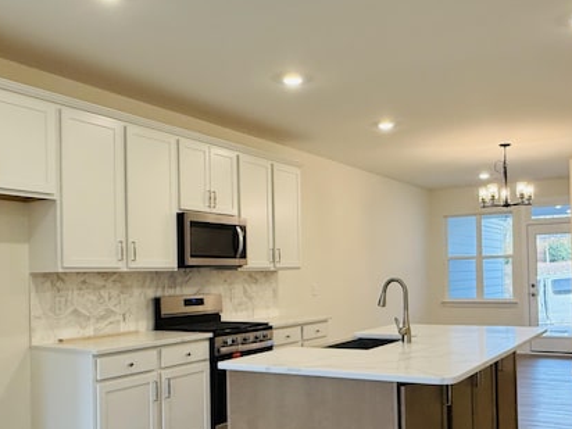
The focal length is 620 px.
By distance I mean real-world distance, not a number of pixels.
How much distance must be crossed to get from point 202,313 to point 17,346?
4.90 feet

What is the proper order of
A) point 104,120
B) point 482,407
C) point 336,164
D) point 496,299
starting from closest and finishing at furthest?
point 482,407 → point 104,120 → point 336,164 → point 496,299

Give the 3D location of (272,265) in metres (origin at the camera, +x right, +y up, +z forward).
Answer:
(-0.11, -0.45, 5.34)

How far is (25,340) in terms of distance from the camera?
375 cm

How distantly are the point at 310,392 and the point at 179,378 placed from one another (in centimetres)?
162

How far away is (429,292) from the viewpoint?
31.2ft

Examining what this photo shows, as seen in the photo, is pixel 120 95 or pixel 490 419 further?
pixel 120 95

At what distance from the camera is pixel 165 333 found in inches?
166

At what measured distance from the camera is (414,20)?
321 centimetres

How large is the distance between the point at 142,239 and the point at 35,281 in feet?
2.29

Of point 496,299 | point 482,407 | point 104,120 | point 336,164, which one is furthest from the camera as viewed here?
point 496,299

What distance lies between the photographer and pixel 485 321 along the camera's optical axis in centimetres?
901

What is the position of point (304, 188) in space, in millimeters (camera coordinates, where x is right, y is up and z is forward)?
(200, 269, 6443)

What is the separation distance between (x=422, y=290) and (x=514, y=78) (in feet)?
18.4

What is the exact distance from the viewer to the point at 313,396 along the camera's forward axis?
8.42ft

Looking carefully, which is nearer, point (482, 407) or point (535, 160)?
point (482, 407)

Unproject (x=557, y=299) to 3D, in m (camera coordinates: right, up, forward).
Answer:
(3.91, -1.22, 8.61)

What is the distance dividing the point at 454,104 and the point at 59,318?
10.5 ft

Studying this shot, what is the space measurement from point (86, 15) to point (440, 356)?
7.80 ft

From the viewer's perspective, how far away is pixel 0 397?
11.8 feet

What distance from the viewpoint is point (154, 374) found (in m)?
3.79

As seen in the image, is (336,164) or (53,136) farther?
(336,164)

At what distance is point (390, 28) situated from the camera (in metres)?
3.31
